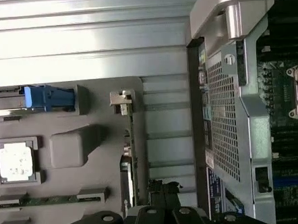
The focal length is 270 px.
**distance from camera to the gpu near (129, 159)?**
Approximately 11.7 in.

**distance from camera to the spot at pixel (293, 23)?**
Approximately 13.7 in.

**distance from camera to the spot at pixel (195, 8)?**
Approximately 11.2 in.

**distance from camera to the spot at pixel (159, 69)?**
Approximately 14.5 in.

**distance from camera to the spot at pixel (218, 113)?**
Approximately 11.2 in.

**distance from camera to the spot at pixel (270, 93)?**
Approximately 13.9 in.

